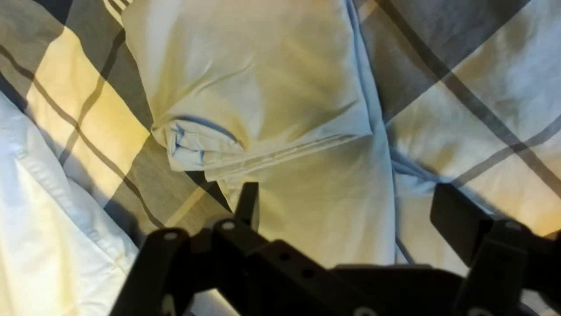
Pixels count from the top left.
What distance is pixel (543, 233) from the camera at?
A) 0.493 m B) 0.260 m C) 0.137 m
B
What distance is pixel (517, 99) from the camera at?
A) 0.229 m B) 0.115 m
A
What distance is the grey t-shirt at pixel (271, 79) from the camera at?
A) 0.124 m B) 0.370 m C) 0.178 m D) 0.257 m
D
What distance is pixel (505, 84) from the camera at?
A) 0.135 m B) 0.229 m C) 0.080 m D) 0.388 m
B
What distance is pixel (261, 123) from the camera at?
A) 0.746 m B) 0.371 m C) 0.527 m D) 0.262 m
D
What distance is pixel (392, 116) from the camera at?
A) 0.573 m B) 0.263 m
B
